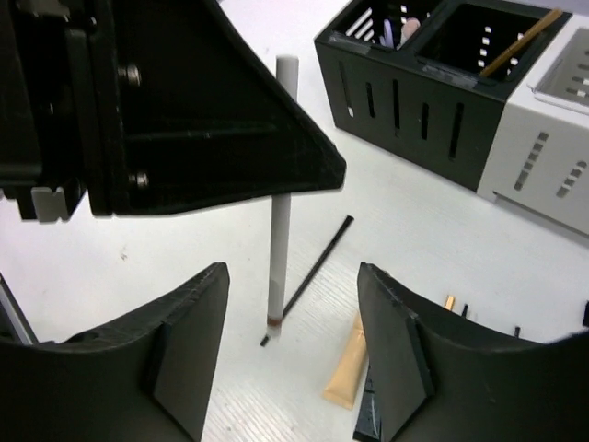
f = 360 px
To keep the tan tube at (x=345, y=373) from colliding with the tan stick at (x=520, y=41), which sideways direction in the image should it not be moved, left or right?

right

Which direction, right or left, in the camera's frame, would you tell someone to slide the tan tube at (x=345, y=373) so it sits level with the gripper side to side?

left

Which direction, right or left, is a sideways-moving arm going if it passes over the thin black brush at (x=317, y=267) before the tan stick at (x=520, y=41)?

right

